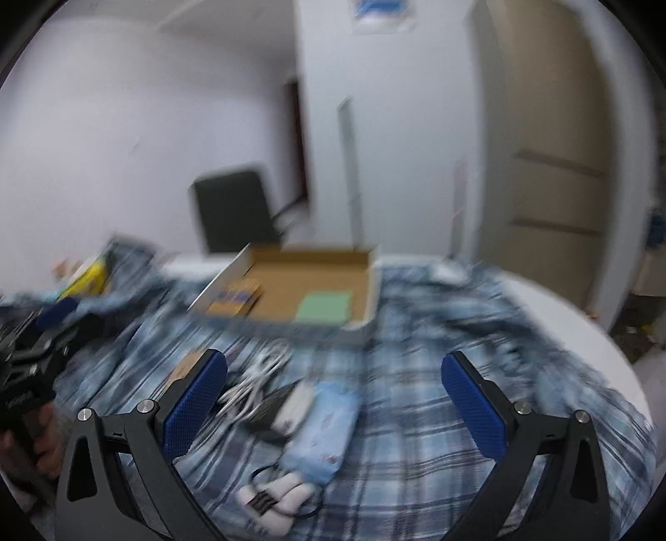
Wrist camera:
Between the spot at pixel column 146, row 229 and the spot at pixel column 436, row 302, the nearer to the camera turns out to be the spot at pixel column 436, row 302.
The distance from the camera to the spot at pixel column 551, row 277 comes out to 0.78m.
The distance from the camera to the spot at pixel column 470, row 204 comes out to 1.22m.
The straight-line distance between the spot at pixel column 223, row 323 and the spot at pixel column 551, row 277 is 1.17m.
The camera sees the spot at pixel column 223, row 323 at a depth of 0.31m.
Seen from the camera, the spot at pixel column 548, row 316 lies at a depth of 0.29m.
